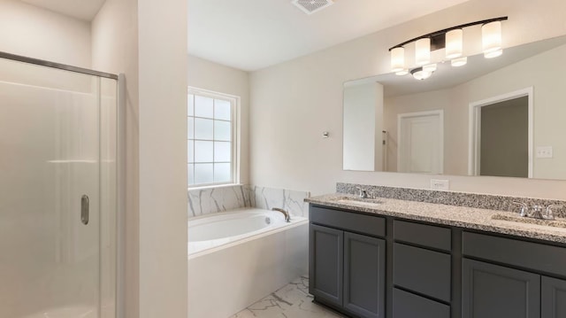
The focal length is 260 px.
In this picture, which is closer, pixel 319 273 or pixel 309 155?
pixel 319 273

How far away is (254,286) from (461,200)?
1.87 metres

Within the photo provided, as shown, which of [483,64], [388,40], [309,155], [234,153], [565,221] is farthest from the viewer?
[234,153]

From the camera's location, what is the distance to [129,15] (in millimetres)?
1442

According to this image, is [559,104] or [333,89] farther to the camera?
[333,89]

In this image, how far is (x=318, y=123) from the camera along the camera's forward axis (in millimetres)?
2986

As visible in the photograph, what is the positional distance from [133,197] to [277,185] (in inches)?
85.1

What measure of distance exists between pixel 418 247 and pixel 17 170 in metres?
2.90

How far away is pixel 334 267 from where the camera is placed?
2.16 meters

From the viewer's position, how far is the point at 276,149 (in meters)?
3.44

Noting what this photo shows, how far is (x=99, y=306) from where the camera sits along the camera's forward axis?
1.70 metres

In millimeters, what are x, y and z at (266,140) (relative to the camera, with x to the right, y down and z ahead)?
(-221, -250, 3557)

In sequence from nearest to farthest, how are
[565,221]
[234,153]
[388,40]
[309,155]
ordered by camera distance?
[565,221] < [388,40] < [309,155] < [234,153]

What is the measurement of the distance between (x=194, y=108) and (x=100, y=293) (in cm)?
219

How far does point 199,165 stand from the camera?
132 inches

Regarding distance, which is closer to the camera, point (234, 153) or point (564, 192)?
point (564, 192)

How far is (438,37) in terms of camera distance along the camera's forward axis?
83.2 inches

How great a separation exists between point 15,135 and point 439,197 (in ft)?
10.8

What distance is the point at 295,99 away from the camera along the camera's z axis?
3.20 metres

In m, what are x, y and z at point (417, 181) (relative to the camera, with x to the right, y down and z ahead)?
(1.17, 0.19, 2.29)

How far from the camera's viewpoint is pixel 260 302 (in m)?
2.39

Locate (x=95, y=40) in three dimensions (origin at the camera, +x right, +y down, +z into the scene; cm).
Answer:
(-152, -96, 214)

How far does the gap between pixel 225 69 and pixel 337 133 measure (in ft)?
5.73
